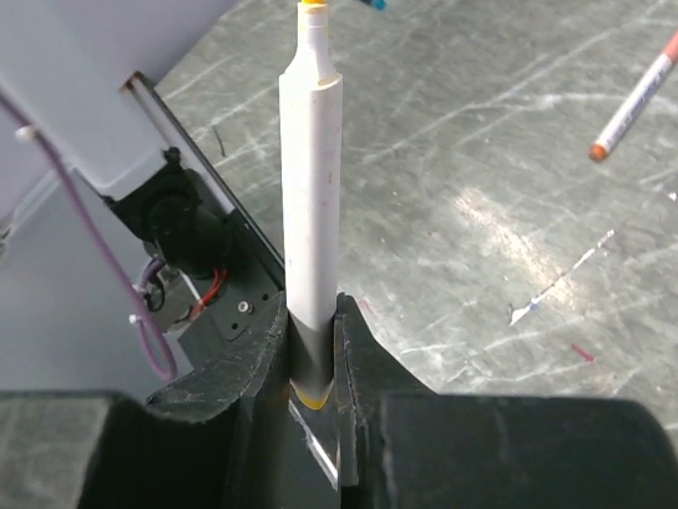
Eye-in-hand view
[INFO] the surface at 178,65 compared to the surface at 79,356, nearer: the surface at 79,356
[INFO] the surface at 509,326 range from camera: 0.370 meters
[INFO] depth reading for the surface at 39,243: 0.615 meters
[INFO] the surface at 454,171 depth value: 0.423 meters
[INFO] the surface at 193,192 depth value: 0.401 meters
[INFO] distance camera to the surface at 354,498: 0.061 meters
